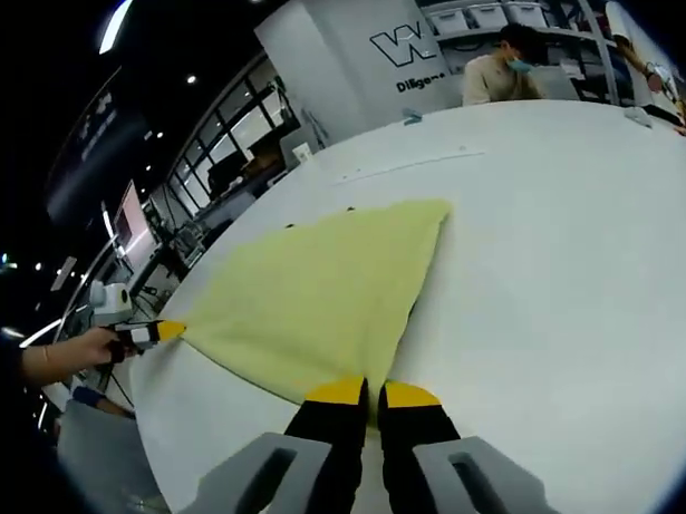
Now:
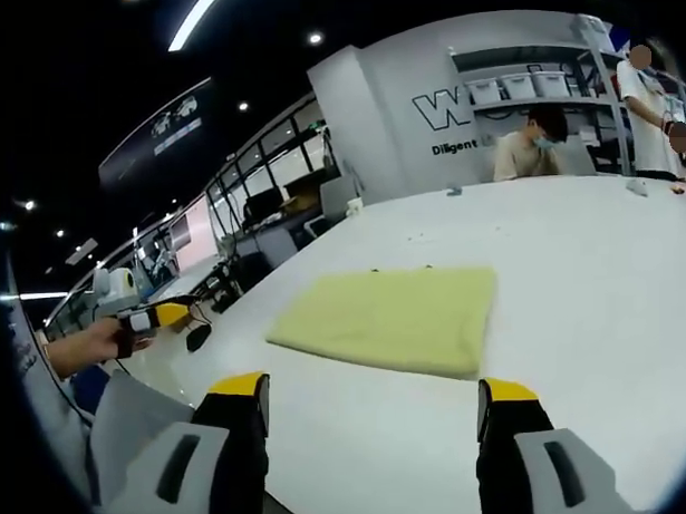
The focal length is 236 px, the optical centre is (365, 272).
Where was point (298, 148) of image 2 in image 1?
[257, 108]
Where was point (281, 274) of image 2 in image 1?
[219, 244]
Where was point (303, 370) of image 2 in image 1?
[196, 380]
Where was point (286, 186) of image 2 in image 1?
[249, 148]
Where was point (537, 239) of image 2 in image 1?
[519, 159]
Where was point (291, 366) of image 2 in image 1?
[190, 372]
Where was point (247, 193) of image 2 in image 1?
[213, 164]
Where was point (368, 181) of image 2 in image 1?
[330, 126]
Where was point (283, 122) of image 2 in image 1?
[238, 85]
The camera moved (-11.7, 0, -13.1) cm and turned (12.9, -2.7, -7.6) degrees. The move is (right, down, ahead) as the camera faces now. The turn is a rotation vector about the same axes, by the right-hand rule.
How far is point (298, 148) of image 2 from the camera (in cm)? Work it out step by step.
In image 1: (257, 108)
Lens distortion: too large to triangulate
Depth by eye ≈ 358.4 cm
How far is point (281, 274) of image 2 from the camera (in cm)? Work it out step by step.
In image 1: (219, 244)
Lens distortion: too large to triangulate
Depth by eye ≈ 73.7 cm
